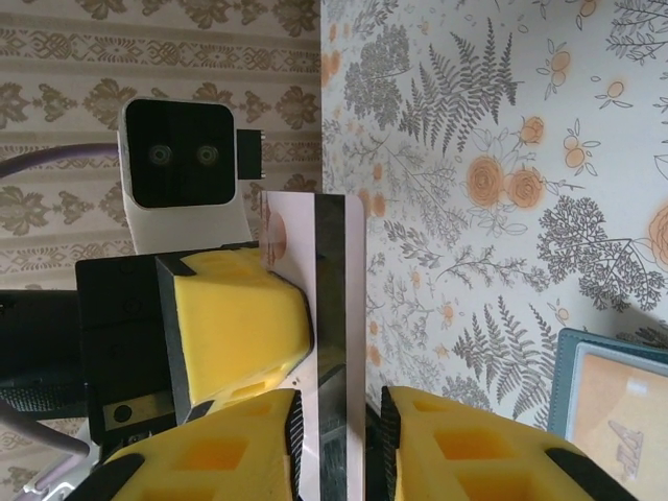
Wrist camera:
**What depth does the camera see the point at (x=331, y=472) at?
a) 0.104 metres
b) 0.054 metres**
a) 0.104 metres

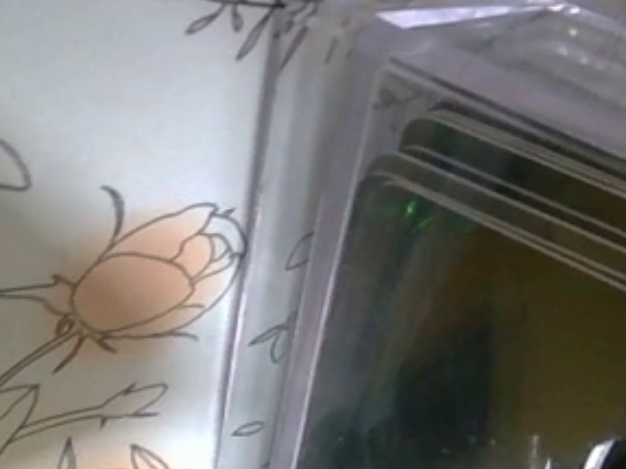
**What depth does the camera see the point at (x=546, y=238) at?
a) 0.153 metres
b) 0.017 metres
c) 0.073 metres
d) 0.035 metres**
c) 0.073 metres

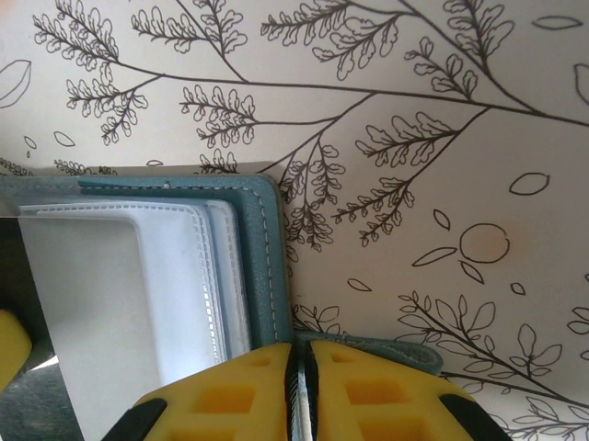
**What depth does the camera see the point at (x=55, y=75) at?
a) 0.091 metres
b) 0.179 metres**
a) 0.091 metres

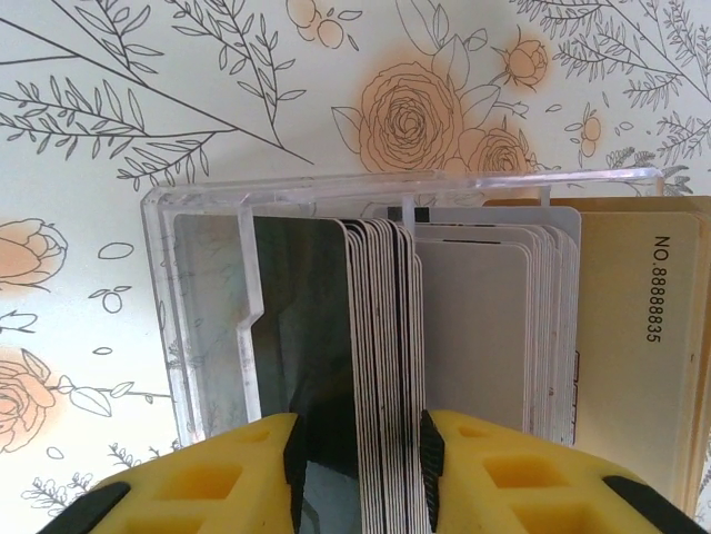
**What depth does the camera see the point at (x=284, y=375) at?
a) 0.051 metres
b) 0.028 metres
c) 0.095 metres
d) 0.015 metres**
c) 0.095 metres

